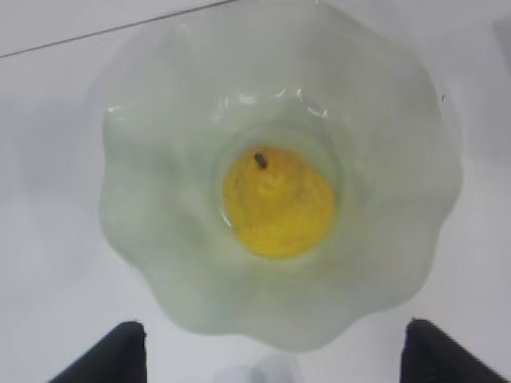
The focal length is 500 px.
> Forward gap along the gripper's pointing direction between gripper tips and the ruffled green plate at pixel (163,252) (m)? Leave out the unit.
0.217
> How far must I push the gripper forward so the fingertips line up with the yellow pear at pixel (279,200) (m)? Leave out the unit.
0.191
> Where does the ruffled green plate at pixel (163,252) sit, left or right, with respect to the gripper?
left
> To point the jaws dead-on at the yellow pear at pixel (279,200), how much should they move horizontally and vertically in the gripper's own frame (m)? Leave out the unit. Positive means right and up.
[0.006, -0.024]
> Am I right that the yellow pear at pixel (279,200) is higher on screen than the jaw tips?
yes
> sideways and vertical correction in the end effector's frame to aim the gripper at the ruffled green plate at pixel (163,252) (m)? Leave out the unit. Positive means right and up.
[-0.074, -0.071]
